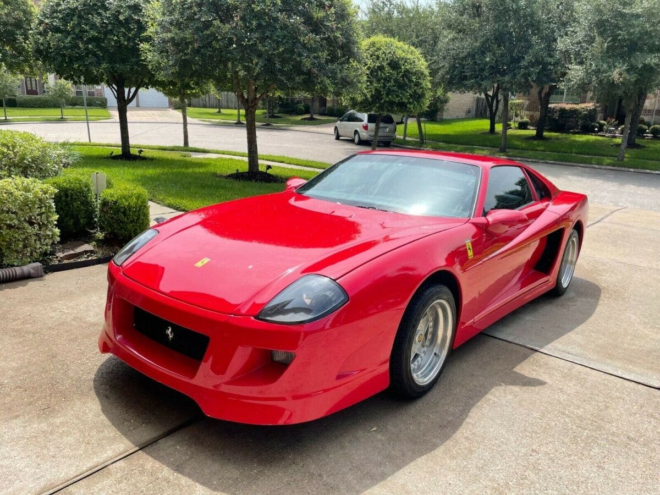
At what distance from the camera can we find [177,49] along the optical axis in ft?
33.6

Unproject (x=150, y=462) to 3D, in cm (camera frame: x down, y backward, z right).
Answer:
(99, -249, -83)

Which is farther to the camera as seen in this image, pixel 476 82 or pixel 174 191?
pixel 476 82

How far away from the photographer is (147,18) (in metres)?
11.3

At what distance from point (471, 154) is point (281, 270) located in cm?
243

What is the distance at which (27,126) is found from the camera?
27.7m

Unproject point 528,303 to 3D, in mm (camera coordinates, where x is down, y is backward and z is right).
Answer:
(522, -5035, 1859)

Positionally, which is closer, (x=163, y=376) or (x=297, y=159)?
(x=163, y=376)

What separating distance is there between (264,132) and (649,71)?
60.9 feet

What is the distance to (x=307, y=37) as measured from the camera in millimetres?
10109

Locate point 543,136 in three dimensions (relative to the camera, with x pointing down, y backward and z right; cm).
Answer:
(-562, -2730, 1083)

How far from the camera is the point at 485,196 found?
3.88 metres

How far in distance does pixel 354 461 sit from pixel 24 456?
1531 mm

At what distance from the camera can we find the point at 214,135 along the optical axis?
25.6m

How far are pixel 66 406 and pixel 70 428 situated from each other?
23 cm

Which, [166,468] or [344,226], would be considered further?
[344,226]

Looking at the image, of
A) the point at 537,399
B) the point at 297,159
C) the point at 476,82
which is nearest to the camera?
the point at 537,399

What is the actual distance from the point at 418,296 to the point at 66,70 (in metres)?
12.5

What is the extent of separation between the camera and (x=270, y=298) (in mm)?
2543

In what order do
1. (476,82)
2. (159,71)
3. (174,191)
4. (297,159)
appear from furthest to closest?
(476,82)
(297,159)
(159,71)
(174,191)

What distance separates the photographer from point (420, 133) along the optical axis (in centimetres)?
2433

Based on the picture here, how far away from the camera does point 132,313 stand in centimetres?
297

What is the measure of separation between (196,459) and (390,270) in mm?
1319
